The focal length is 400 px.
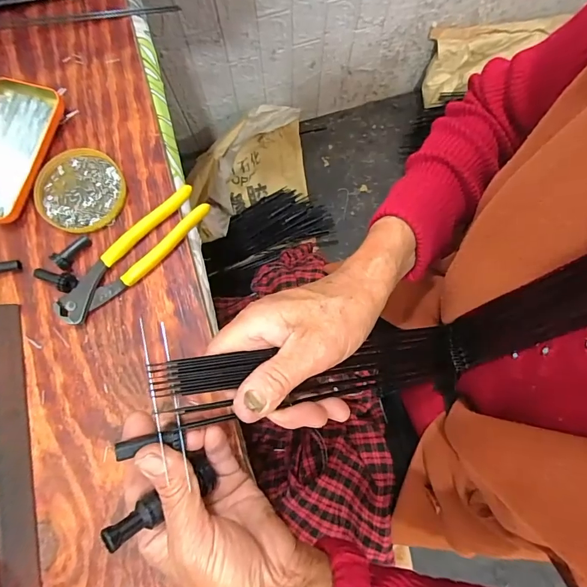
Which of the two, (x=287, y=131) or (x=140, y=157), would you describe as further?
(x=287, y=131)

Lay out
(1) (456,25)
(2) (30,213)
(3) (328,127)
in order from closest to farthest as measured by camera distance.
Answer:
(2) (30,213), (1) (456,25), (3) (328,127)

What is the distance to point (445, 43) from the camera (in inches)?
41.75

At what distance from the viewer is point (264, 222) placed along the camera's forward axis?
114.1cm

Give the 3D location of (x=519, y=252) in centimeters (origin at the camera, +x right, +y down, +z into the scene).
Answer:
(11.6, -2.1, 20.3)

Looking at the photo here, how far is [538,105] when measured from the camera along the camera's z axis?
0.275 m

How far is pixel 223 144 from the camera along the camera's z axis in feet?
3.366

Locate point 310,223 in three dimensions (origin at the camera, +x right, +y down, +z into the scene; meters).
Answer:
(0.049, -0.204, 1.157)

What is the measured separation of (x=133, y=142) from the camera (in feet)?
1.338

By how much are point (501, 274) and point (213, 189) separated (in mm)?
991

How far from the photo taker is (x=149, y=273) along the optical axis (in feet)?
1.232

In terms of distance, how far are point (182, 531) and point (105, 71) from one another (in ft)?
1.475

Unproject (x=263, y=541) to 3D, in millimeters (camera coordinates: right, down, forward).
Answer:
(-18, 148, 236)

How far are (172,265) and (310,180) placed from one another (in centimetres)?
89.2

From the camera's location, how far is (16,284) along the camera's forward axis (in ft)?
1.238

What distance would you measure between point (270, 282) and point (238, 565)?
0.411 m

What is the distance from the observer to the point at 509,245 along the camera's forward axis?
20.8 centimetres

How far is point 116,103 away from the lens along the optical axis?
1.356ft

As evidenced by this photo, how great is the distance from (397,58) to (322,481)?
111.3 cm

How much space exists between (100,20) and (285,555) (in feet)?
1.784

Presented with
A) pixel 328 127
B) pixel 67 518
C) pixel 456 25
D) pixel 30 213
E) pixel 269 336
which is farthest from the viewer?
pixel 328 127

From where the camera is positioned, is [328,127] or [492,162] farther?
[328,127]

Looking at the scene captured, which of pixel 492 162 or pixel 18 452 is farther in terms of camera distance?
pixel 18 452
